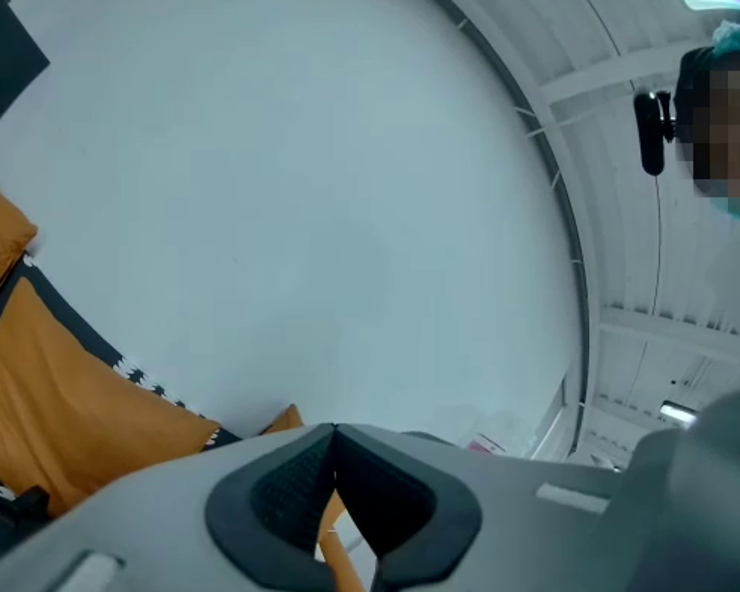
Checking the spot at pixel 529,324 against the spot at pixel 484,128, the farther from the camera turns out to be the spot at pixel 529,324.
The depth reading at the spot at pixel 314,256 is 24.8 inches.
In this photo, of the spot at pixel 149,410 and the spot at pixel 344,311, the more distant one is the spot at pixel 344,311.
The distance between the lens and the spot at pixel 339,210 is 25.9 inches.
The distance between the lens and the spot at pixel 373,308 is 29.3 inches.
